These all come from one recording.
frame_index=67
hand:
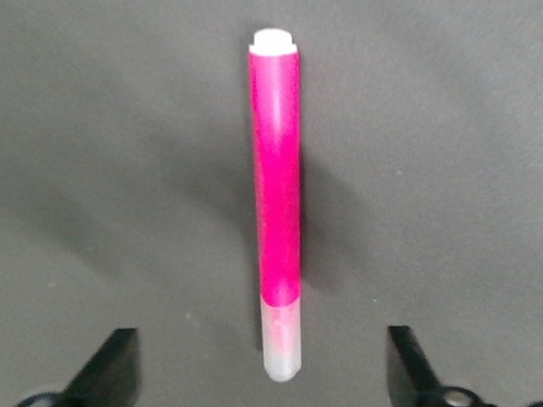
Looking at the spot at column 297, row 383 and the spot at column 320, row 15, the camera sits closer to the spot at column 320, row 15.
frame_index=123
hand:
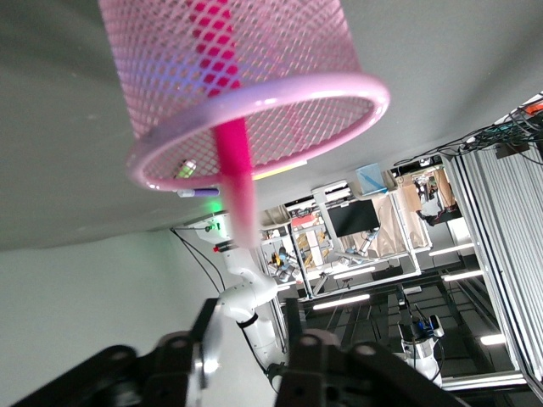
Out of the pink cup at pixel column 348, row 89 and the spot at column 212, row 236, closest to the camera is the pink cup at pixel column 348, row 89.
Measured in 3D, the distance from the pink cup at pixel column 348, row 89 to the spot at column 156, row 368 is 102 millimeters.
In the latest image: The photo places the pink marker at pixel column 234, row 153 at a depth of 134 millimeters.
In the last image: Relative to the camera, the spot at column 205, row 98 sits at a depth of 77 millimeters.
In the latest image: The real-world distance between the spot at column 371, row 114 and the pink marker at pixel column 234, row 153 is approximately 55 millimeters.
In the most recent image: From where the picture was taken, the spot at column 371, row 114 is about 114 millimeters away.
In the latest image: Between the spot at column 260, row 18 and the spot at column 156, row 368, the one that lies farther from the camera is the spot at column 156, row 368.
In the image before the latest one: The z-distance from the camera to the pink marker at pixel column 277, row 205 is 169 millimeters.
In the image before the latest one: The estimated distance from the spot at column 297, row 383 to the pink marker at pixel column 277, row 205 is 89 millimeters.
